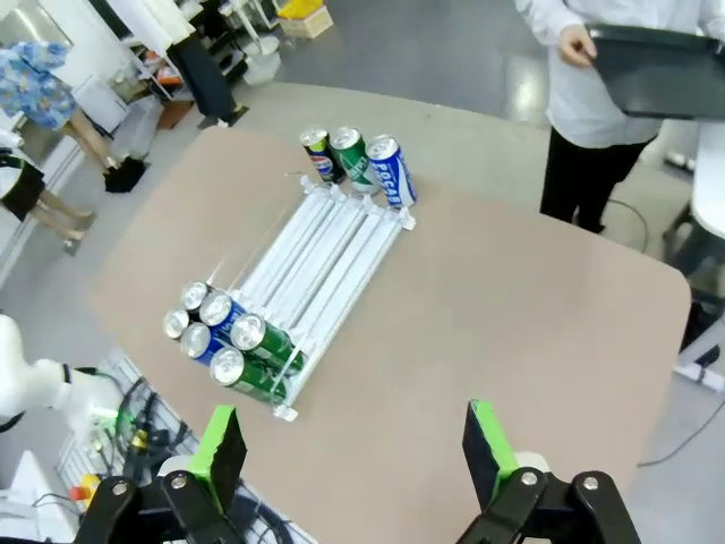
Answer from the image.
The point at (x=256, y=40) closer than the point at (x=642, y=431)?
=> No.
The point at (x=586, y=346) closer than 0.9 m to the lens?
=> Yes.
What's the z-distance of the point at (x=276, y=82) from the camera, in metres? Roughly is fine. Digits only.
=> 2.6
